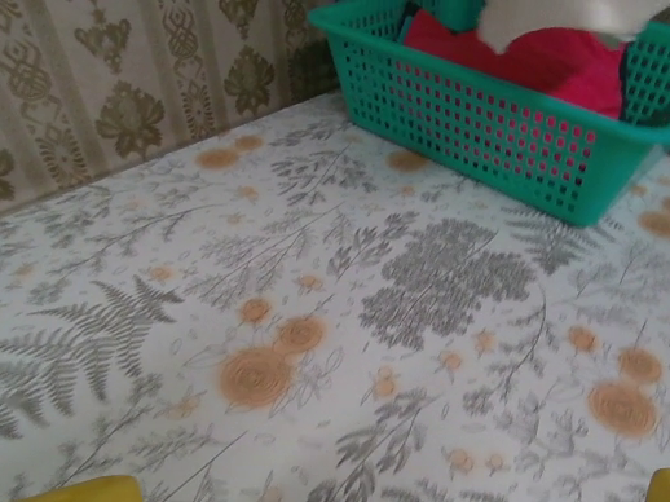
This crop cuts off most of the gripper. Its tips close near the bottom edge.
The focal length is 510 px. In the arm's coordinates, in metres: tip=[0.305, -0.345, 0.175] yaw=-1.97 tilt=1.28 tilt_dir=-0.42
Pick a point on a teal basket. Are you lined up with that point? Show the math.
Teal basket: pixel (556, 155)
Going straight down, the gripper lands: below the image
Gap right in the image ≈ 0.139 m
Gap up in the image ≈ 0.324 m
Image right, in the arm's axes = (cos(yaw), sin(yaw)) = (cos(-1.97), sin(-1.97)) = (-0.389, -0.921)
Image up, in the arm's axes = (-sin(yaw), cos(yaw)) = (0.921, -0.389)
Move = gap right × image right + gap up × image up = 0.139 × (-0.389, -0.921) + 0.324 × (0.921, -0.389) = (0.244, -0.254) m
New position = tip + move = (0.305, -0.345) + (0.244, -0.254) = (0.549, -0.599) m
Length of the move = √(0.244² + (-0.254)²) = 0.352 m
Lined up (within 0.02 m)? 0.352 ≥ 0.02, so no
